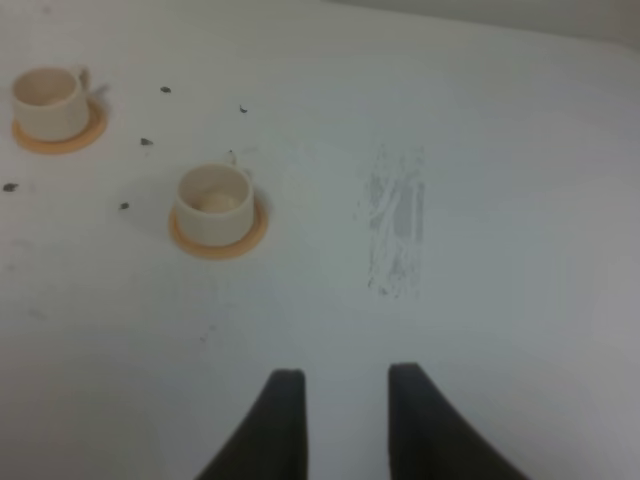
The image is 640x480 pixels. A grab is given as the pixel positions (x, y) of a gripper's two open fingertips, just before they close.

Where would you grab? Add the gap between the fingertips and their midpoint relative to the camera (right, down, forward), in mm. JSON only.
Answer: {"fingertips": [[163, 220], [266, 213]], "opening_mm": 77, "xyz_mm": [-80, -18, 459]}

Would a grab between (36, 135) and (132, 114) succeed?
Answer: No

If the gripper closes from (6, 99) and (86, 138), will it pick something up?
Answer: Yes

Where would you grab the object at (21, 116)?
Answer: [[4, 123], [102, 104]]

